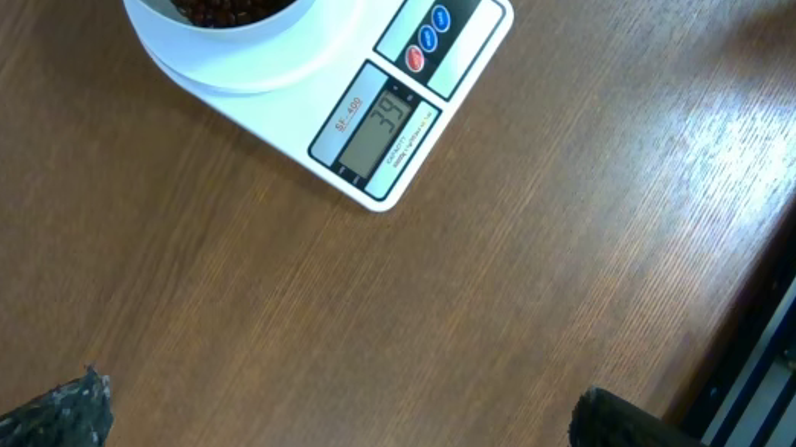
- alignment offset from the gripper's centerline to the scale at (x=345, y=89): 2 millimetres left and 21 millimetres up.
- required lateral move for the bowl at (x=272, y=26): Left.
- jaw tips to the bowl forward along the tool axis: 197 millimetres.
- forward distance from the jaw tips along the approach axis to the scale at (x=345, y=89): 232 millimetres.
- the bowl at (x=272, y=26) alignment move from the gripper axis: 38 millimetres left and 57 millimetres up.
